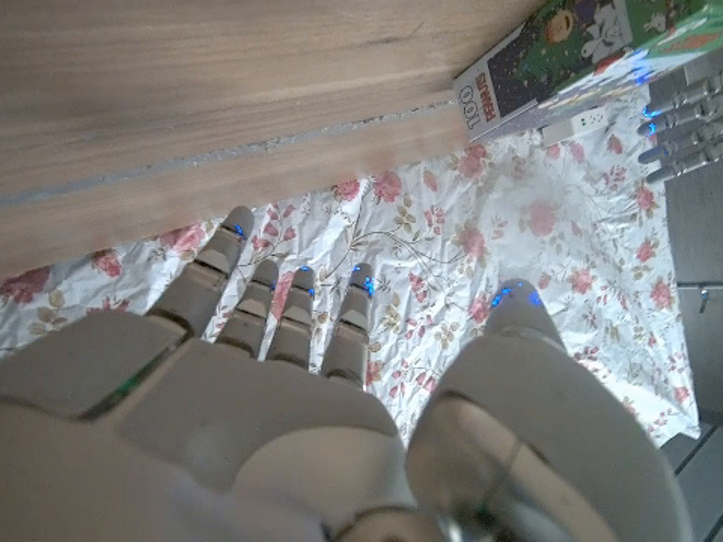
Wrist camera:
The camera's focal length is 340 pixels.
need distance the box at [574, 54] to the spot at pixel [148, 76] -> They're about 25.0 centimeters apart.
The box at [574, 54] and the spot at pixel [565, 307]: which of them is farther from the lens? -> That's the spot at pixel [565, 307].
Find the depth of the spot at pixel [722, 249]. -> Maybe 175.0 centimeters.
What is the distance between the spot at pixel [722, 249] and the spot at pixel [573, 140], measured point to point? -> It's about 146.4 centimeters.
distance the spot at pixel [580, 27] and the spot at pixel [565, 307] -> Straight line: 69.1 centimeters.
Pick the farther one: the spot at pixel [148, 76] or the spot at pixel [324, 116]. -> the spot at pixel [324, 116]
